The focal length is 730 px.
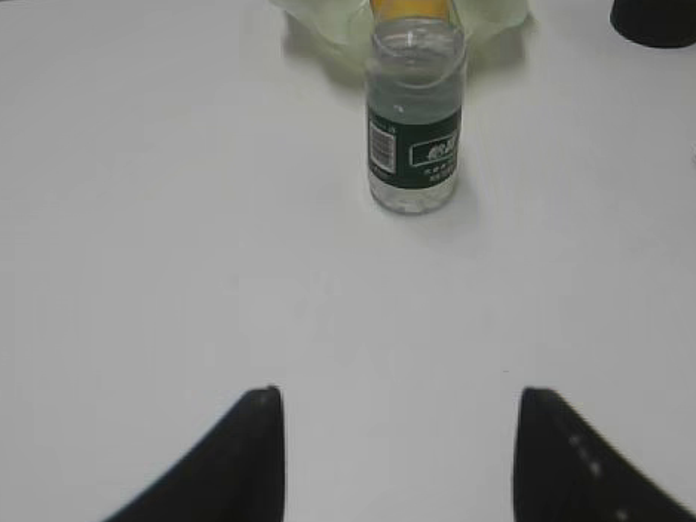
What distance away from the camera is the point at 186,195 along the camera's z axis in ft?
1.614

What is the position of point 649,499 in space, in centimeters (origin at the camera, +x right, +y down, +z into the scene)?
(3.5, 2.7, 8.4)

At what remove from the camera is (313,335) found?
0.414 metres

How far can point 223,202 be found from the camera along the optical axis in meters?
0.485

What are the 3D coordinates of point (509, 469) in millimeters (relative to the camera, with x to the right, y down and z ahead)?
(80, 102, 359)

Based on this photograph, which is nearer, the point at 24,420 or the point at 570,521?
the point at 570,521

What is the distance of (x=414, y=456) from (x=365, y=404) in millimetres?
38

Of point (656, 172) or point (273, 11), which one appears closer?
point (656, 172)

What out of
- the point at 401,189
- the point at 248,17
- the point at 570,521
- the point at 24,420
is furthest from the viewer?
the point at 248,17

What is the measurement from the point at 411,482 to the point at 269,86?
333mm

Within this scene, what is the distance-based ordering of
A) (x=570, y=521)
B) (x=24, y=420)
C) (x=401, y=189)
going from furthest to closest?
(x=401, y=189)
(x=24, y=420)
(x=570, y=521)

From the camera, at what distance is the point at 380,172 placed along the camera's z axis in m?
0.454

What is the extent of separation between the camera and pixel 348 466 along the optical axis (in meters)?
0.363

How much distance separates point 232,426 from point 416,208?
37.4cm

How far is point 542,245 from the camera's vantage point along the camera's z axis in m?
0.451

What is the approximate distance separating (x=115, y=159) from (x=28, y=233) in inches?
3.11

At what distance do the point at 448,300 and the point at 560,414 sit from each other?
1.058 feet

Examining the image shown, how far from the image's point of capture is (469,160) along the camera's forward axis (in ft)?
1.649

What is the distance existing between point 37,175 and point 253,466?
18.30 inches

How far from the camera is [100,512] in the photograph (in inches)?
13.98

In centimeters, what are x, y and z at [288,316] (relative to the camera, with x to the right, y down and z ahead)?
(-3.4, 3.2, 42.3)

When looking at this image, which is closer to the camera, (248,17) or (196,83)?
(196,83)

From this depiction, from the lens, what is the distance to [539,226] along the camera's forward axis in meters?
0.461
